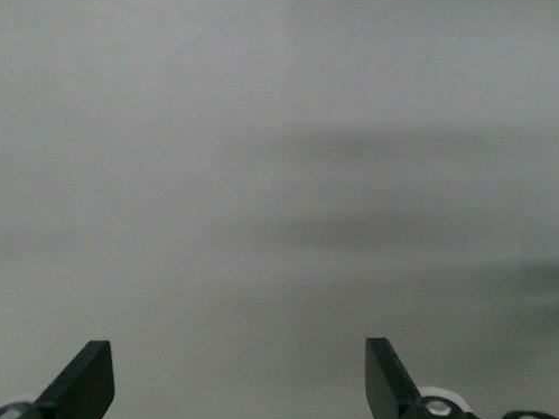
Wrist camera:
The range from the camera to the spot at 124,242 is 470 mm.
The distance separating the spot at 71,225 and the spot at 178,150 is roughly 147 mm.
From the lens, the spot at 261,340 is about 516 mm away.
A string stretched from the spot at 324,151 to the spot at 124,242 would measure 236 mm.
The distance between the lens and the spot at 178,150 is 438 mm.
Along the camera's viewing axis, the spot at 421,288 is 498 mm out.
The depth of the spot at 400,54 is 413 mm.
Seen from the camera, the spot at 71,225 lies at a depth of 462 mm.
